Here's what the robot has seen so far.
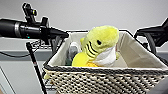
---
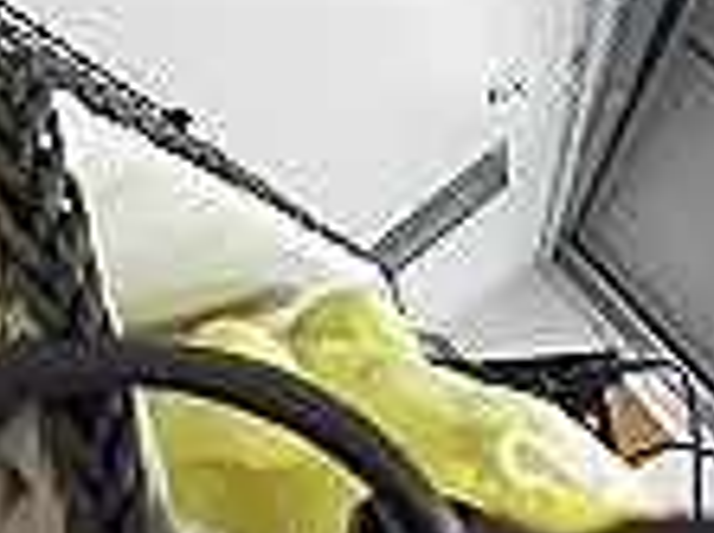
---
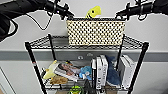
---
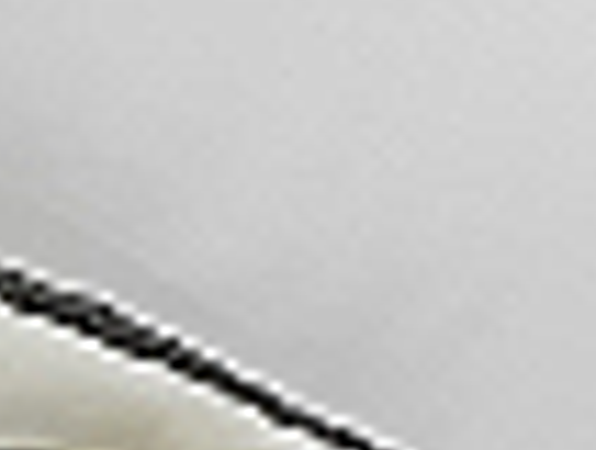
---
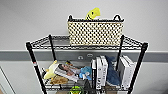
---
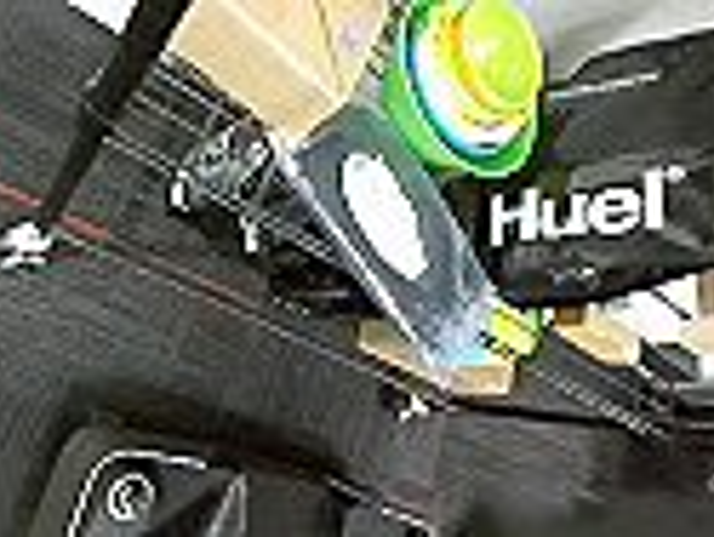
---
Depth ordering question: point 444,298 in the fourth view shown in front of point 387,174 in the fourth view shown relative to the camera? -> no
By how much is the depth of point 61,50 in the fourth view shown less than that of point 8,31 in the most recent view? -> 0.49 metres
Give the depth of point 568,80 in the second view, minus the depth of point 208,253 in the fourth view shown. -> 1.18 metres
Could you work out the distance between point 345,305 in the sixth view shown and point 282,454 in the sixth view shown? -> roughly 0.44 metres
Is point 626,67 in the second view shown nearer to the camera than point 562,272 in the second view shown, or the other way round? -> point 626,67 in the second view shown
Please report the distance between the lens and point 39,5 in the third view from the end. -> roughly 0.34 metres
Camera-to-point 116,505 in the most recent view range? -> roughly 0.62 metres
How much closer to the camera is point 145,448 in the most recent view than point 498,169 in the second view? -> 1.27 metres
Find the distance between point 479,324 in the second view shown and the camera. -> roughly 3.99 metres
